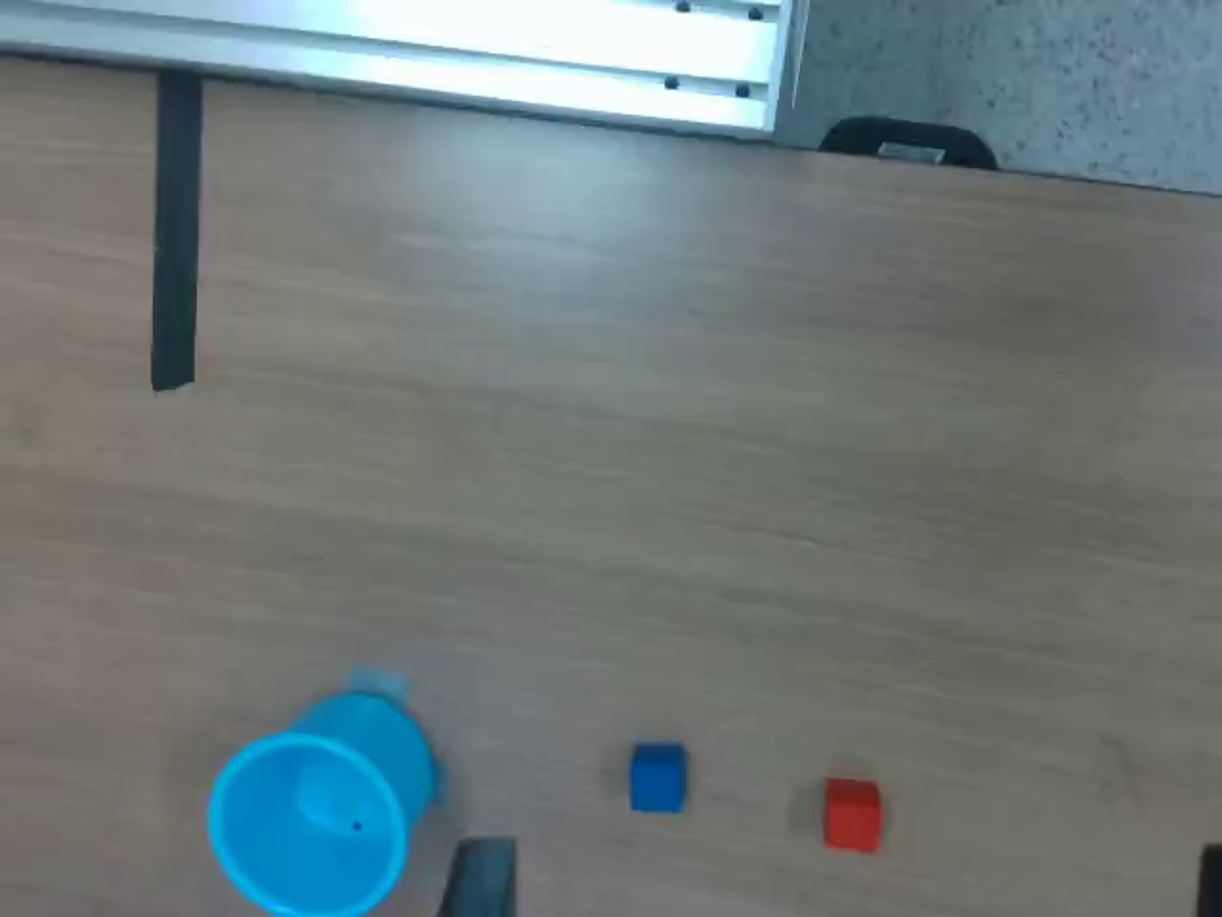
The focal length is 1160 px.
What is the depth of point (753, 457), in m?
0.571
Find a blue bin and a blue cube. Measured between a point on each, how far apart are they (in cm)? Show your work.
Blue bin: at (316, 807), depth ≈ 63.9 cm
Blue cube: at (659, 765), depth ≈ 58.6 cm
Offset across the image ≈ 18.8 cm
Depth offset = 63.9 - 58.6 = 5.3 cm
Distance = sqrt(offset across the image^2 + depth offset^2) = sqrt(18.8^2 + 5.3^2) = 19.5 cm
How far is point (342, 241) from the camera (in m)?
0.580
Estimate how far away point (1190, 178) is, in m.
1.271
